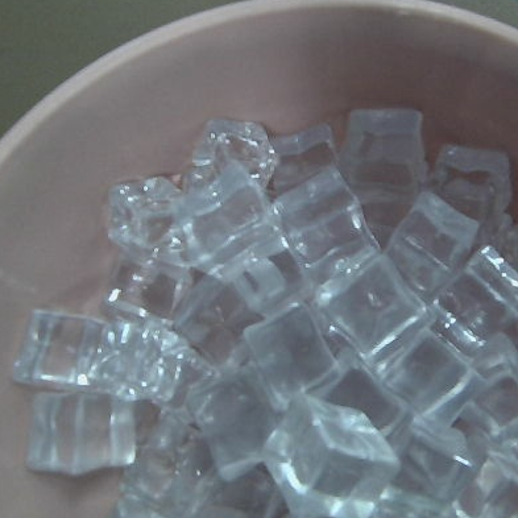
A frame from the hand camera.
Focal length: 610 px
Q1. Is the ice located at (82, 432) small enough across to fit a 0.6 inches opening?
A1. no

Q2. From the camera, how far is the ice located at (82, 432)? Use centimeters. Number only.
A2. 17.7

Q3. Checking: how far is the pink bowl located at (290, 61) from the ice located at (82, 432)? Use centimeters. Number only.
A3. 12.1

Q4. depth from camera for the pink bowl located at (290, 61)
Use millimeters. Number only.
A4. 159

